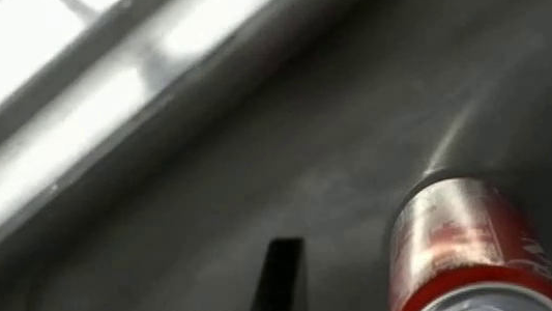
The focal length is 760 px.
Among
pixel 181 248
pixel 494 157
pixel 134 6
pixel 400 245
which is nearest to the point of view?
pixel 134 6

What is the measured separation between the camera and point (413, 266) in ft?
0.758

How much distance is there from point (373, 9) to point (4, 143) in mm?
151

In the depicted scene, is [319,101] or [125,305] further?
[125,305]

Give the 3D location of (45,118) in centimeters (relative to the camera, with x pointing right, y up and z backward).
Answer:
(-5.2, 0.8, -18.0)

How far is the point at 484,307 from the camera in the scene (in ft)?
0.666

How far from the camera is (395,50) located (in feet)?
0.944

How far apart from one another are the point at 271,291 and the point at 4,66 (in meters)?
0.083

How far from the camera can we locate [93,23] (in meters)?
0.170

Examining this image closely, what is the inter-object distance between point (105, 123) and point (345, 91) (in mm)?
133

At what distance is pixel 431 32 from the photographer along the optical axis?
0.931 feet

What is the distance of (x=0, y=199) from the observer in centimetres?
18.7

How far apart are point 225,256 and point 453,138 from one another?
0.105 metres

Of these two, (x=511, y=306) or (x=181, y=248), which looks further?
(x=181, y=248)

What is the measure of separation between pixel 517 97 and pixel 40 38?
0.599 feet

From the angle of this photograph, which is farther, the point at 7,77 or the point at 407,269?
the point at 407,269

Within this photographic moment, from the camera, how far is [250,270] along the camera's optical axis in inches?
12.51

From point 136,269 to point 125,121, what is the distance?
15.2cm

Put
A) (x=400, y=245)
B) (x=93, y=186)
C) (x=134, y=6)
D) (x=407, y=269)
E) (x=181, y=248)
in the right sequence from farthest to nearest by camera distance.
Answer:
(x=181, y=248), (x=400, y=245), (x=407, y=269), (x=93, y=186), (x=134, y=6)

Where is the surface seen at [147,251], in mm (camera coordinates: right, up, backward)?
(-52, -39, -318)

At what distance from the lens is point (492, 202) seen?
0.271 m

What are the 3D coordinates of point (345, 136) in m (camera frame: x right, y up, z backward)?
(0.028, 0.008, -0.299)

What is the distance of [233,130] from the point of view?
0.303 meters
